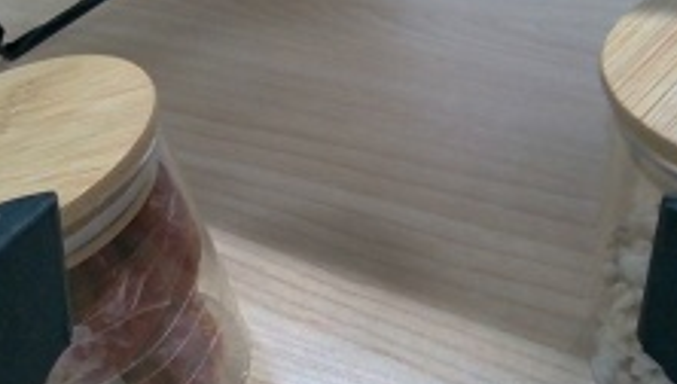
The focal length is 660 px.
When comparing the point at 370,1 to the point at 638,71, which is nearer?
the point at 638,71

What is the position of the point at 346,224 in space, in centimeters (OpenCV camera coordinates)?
(0.2, 1.1, 22.0)

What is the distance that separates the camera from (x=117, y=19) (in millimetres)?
385

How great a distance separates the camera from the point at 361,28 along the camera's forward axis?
0.319 metres

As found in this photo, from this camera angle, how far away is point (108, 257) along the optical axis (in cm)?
12.8

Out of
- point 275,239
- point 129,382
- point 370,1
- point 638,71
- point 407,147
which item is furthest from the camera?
point 370,1

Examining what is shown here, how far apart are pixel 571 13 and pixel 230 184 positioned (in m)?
0.167

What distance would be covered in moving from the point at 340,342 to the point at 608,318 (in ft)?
0.230

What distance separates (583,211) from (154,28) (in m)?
0.258

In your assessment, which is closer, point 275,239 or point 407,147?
point 275,239

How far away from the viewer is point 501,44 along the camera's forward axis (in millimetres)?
286

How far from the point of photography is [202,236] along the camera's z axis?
162 mm

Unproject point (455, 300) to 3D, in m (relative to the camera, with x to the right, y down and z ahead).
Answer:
(0.033, 0.030, 0.189)

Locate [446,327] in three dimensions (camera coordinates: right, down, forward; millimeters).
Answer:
(29, 37, 183)

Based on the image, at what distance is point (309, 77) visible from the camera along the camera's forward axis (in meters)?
0.294

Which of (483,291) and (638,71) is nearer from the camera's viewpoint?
(638,71)

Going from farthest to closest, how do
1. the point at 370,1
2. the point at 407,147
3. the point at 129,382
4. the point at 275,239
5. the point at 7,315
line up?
the point at 370,1 > the point at 407,147 > the point at 275,239 > the point at 129,382 > the point at 7,315

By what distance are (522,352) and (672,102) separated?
3.34 inches

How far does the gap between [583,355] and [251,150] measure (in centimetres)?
14.4

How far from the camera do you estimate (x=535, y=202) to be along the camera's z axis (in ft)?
0.697

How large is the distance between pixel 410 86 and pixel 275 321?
124 millimetres

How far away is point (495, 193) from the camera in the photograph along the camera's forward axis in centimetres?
21.9

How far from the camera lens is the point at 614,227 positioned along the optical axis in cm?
13.5
